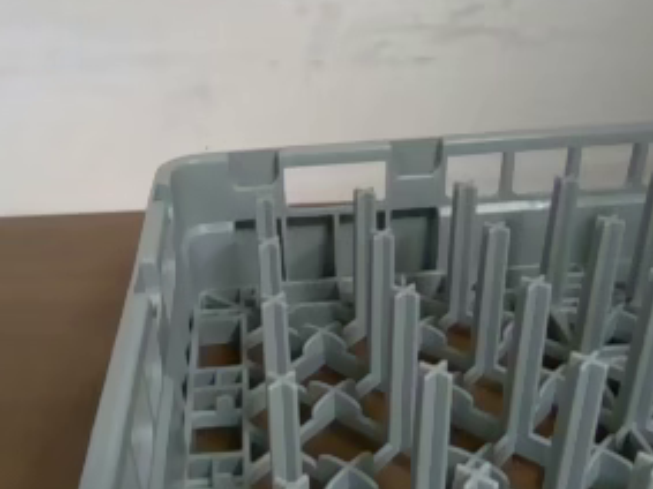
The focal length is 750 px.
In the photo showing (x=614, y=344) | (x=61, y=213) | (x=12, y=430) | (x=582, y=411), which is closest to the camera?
(x=582, y=411)

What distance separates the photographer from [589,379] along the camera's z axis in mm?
270

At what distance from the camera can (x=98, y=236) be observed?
1.928 ft

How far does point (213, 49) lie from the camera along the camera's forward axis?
573 mm

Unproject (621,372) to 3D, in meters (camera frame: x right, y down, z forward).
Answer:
(0.146, 0.064, 0.384)

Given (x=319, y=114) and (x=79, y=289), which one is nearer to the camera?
(x=79, y=289)

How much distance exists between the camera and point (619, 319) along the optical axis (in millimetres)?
422

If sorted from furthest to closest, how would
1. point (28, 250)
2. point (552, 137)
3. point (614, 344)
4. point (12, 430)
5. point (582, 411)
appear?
point (28, 250)
point (552, 137)
point (614, 344)
point (12, 430)
point (582, 411)

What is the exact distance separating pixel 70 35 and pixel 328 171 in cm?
24.5

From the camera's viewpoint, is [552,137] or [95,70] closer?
[552,137]

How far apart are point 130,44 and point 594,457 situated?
43.5 centimetres

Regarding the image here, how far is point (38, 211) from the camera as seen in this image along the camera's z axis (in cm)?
62.4

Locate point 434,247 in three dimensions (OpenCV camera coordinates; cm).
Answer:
(6.7, 0.3, 47.8)

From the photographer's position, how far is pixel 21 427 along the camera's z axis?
0.379 meters

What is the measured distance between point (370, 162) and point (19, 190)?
1.070ft

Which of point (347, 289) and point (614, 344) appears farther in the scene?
point (347, 289)

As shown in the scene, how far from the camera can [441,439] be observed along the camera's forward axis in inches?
10.44

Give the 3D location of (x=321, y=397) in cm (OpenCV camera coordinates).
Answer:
(-0.3, 7.5, 36.1)

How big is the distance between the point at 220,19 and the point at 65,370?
288mm

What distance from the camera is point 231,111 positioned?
1.948ft

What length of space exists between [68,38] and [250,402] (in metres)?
0.347

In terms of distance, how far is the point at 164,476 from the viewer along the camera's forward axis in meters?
0.266

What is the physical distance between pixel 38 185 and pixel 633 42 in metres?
0.479
